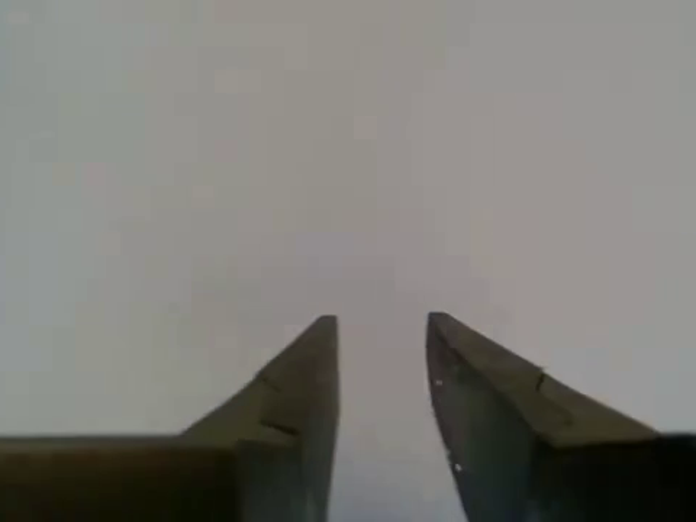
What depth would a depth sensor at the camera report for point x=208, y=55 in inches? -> about 9 inches
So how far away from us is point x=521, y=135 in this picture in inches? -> about 9 inches
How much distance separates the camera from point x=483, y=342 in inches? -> about 4 inches
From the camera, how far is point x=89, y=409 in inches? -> about 9 inches
